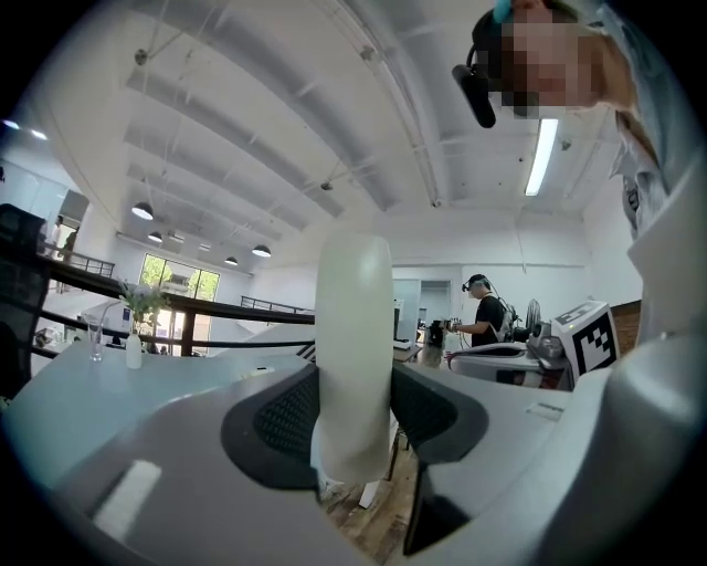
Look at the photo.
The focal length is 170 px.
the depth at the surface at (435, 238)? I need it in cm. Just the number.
298.7
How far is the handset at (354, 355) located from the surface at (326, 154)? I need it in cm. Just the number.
343.5
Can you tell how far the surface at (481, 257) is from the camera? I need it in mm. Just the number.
2465
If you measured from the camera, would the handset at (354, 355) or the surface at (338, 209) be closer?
handset at (354, 355)
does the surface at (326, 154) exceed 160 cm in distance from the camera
Yep
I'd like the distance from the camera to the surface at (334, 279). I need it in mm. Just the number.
95
